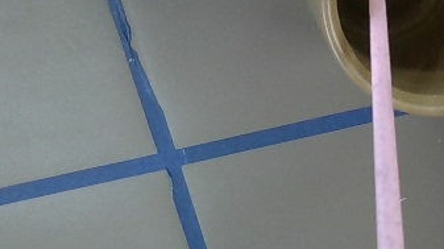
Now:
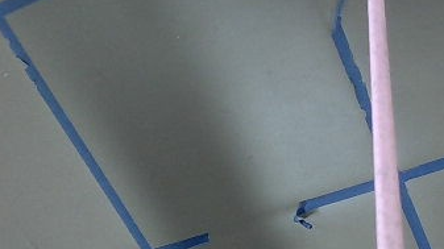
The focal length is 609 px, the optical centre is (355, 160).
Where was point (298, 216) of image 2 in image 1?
out of view
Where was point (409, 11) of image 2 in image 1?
out of view
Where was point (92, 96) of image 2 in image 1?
out of view
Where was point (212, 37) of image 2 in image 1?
out of view
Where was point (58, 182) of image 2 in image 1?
out of view
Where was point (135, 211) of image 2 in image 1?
out of view
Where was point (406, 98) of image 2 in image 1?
out of view
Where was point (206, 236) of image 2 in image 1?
out of view
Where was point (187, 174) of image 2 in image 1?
out of view
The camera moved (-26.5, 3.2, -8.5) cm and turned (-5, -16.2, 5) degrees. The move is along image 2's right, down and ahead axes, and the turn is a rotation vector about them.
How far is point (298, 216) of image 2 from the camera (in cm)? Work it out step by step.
Match in image 1: out of view, so can't triangulate
Depth by eye ≈ 52.4 cm
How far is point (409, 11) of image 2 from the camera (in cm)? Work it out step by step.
Match in image 1: out of view, so can't triangulate
Depth by eye ≈ 43.5 cm
